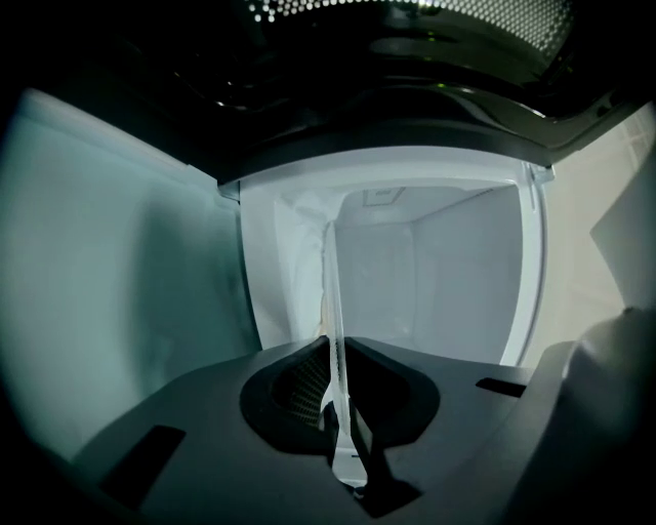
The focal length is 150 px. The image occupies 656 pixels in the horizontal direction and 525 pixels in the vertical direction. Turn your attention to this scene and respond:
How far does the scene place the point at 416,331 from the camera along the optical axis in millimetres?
316

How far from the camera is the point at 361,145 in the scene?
6.6cm

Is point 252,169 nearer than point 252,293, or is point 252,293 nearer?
point 252,169

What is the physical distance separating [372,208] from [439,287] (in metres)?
0.19

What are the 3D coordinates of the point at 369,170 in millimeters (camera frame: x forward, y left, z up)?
(82, -23, 53)

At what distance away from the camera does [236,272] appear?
0.12m

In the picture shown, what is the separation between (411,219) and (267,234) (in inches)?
11.47

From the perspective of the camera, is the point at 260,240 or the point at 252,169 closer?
the point at 252,169

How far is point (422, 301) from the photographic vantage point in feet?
0.97

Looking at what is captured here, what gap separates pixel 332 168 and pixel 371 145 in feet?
0.09

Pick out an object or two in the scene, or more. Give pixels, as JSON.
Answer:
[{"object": "glass turntable plate", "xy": [332, 308]}]

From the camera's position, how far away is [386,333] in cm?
35.2

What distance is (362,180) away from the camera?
87mm

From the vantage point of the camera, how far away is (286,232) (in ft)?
0.37

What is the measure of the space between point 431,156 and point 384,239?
10.73 inches

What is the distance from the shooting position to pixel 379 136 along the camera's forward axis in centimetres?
6.0

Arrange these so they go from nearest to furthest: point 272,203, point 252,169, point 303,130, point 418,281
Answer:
point 303,130, point 252,169, point 272,203, point 418,281

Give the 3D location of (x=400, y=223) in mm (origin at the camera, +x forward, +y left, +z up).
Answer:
(315, -152, 83)
